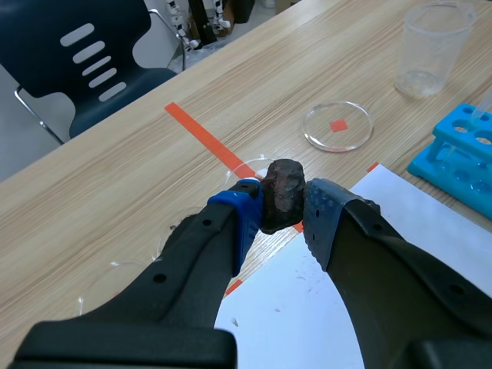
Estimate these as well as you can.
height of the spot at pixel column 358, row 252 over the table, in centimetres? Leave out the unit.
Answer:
19.1
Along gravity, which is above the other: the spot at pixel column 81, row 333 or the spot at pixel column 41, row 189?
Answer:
spot at pixel column 81, row 333
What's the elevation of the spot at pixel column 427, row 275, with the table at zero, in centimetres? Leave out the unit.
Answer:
21.3
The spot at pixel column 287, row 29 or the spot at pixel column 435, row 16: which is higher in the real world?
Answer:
spot at pixel column 435, row 16
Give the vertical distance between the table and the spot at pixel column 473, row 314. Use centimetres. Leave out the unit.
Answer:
22.0
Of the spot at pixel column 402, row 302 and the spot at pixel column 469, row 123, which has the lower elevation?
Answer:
spot at pixel column 469, row 123
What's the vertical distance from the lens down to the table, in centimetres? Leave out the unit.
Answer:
29.5
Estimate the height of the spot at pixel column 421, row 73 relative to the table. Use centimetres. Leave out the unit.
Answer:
3.4
